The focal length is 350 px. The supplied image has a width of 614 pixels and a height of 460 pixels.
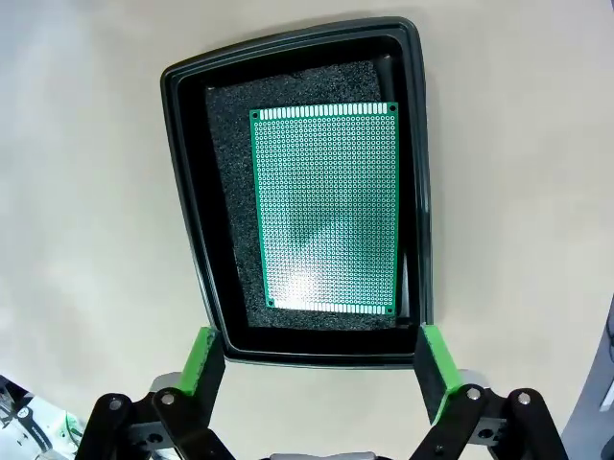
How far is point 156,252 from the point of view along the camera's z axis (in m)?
0.245

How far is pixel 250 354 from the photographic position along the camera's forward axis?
21.9 cm

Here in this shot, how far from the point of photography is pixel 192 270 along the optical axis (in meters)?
0.242

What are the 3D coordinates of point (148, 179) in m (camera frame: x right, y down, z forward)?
(-0.114, -0.041, 0.227)

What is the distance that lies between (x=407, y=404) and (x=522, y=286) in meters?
0.125

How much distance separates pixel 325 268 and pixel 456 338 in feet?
0.336

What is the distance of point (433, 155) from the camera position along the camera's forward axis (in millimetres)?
180

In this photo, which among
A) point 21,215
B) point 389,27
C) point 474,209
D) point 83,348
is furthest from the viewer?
point 83,348

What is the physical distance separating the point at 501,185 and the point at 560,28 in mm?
106

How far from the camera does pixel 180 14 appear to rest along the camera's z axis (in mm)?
183

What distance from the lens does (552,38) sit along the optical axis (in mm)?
137

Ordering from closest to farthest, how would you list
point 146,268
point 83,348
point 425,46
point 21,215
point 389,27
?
point 389,27 < point 425,46 < point 146,268 < point 21,215 < point 83,348

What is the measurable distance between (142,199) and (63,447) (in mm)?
860

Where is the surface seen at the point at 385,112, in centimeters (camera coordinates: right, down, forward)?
(3.9, -6.3, 16.5)

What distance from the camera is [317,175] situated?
188mm

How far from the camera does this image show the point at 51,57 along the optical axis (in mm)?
214

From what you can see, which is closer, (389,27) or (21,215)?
(389,27)

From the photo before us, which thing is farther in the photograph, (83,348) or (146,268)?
(83,348)

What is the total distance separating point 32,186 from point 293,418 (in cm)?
33.4

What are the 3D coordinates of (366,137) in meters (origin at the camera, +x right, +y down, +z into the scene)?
(0.031, -0.052, 0.173)

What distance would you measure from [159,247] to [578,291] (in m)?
0.300

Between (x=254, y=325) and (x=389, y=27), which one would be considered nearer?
(x=389, y=27)

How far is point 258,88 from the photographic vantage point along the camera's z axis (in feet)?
0.584
